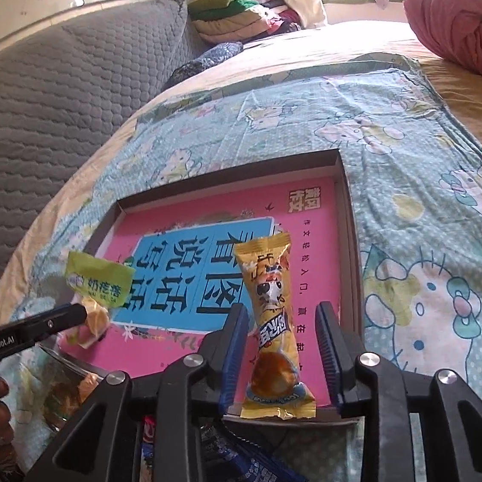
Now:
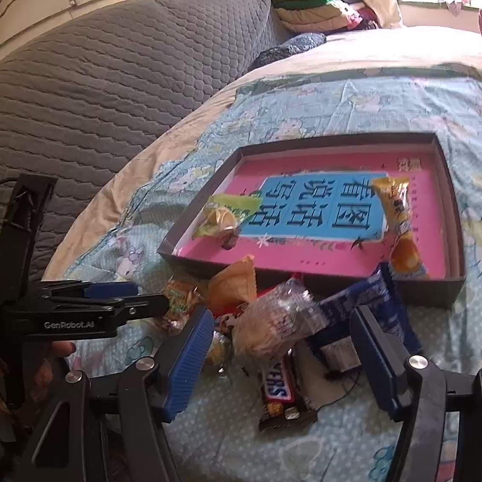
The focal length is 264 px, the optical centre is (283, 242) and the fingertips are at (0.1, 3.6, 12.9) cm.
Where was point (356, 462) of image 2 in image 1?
out of view
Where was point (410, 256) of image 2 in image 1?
[277, 377]
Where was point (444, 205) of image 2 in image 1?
[341, 269]
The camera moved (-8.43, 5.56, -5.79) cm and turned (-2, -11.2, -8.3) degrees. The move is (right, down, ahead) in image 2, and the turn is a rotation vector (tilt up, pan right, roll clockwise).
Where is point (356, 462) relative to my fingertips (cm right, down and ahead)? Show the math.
Same point in image 1: out of view, so can't triangulate
Estimated depth ≈ 11.7 cm
Right of the camera ≈ 4.5 cm
Down from the camera ≈ 13.7 cm
From the fingertips = (right, down, depth) - fingertips = (4.5, 13.7, 11.7) - (0.1, 3.6, 12.9) = (4.4, 10.1, -1.2) cm
Between the fingers? no
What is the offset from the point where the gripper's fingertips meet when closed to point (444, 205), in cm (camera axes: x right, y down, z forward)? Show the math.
Same point in image 1: (341, 269)
Lens distortion: too large to triangulate
Estimated depth ≈ 22.5 cm
Right of the camera ≈ 16.0 cm
Down from the camera ≈ -3.7 cm
From the fingertips = (right, down, depth) - fingertips = (16.0, -3.7, 22.5) - (0.1, 3.6, 12.9) = (15.9, -7.3, 9.6) cm
Between the fingers? no
